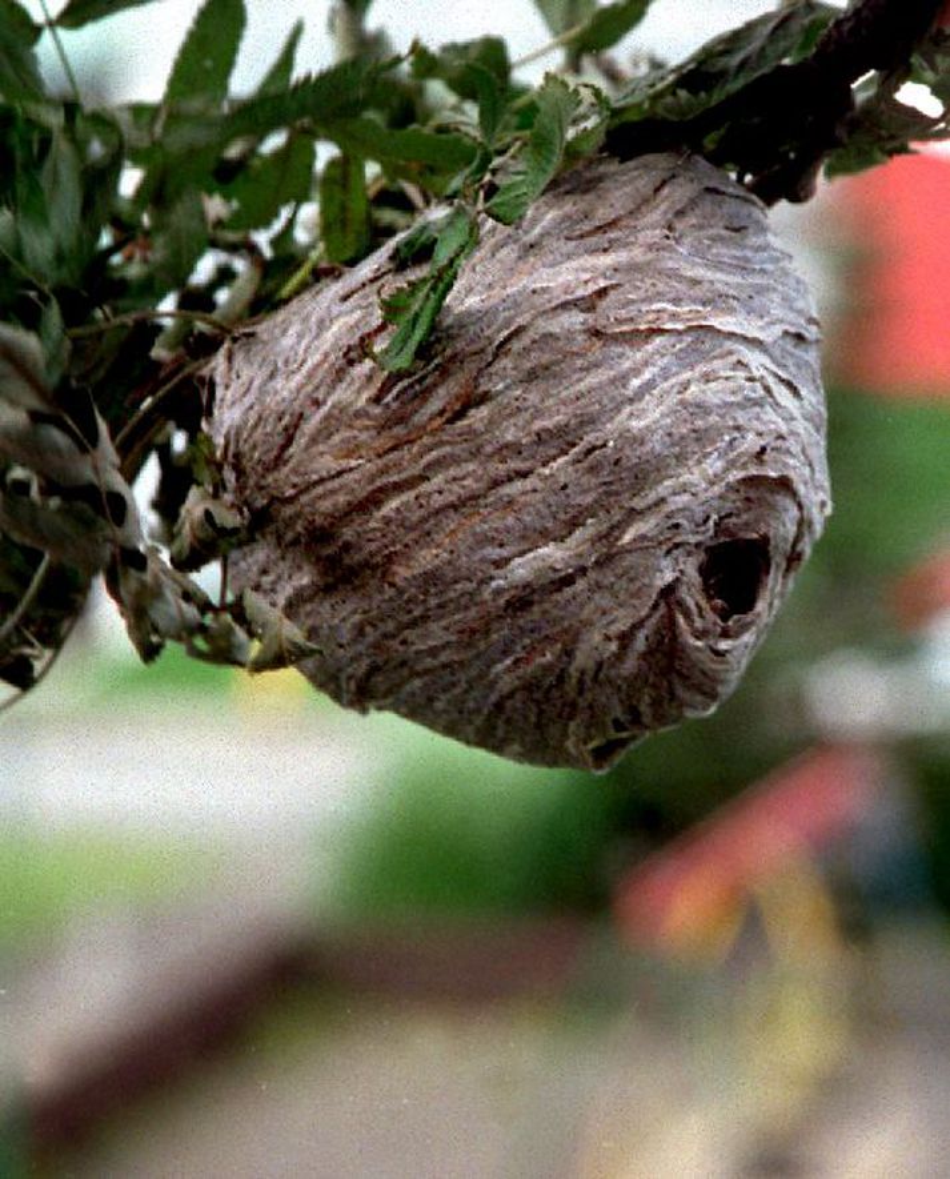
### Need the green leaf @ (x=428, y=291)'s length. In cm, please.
5.9 cm

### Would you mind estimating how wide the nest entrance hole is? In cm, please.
2.2 cm

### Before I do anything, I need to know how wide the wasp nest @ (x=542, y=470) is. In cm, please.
20.7 cm

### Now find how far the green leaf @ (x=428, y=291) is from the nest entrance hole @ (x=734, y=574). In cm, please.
15.3 cm

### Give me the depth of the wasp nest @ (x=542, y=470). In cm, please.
87.9 cm

